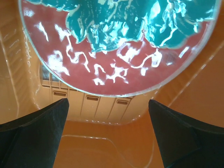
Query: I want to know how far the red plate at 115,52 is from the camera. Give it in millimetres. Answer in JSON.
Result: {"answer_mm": 201}
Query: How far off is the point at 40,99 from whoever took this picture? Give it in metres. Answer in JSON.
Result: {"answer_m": 0.272}
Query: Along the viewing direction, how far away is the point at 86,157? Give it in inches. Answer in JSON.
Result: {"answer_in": 10.7}
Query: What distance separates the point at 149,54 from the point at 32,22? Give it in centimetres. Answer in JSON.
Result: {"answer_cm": 16.3}
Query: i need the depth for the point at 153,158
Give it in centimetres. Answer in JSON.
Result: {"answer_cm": 25.7}
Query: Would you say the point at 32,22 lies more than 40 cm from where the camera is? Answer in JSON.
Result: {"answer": false}
